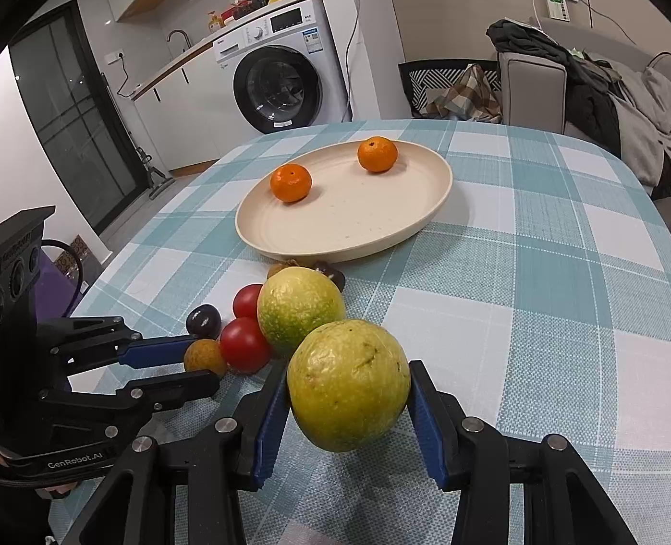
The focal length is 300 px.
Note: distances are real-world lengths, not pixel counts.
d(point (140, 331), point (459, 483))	265 mm
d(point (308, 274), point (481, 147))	288 mm
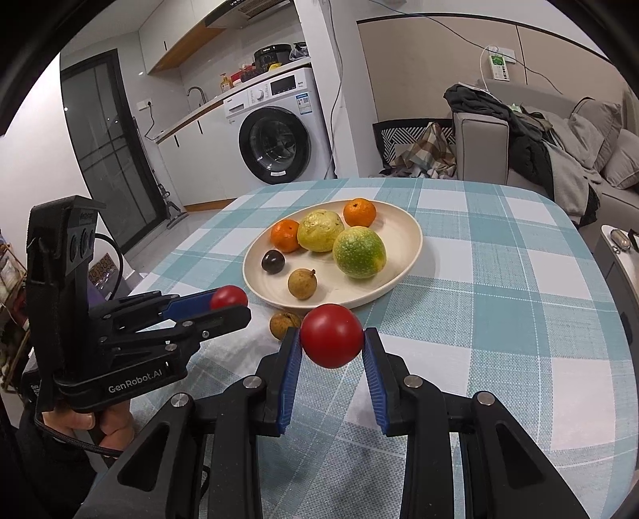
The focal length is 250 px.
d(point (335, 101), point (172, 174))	1874 mm
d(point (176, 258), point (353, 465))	411 mm
